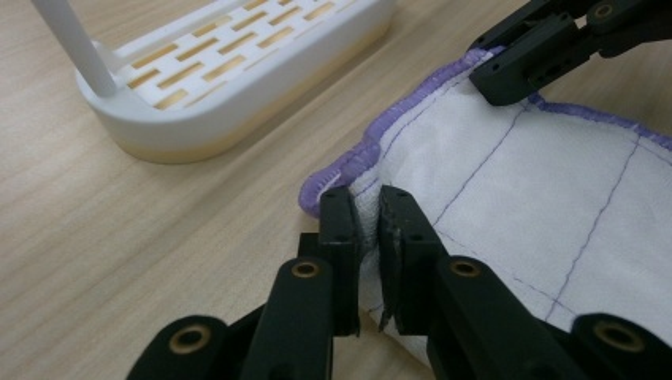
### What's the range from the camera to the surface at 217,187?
About 5.2 in.

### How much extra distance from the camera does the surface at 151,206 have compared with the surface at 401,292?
About 2.1 in.

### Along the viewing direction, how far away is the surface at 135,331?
About 4.1 in.

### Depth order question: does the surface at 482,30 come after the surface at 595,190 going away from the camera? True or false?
True.

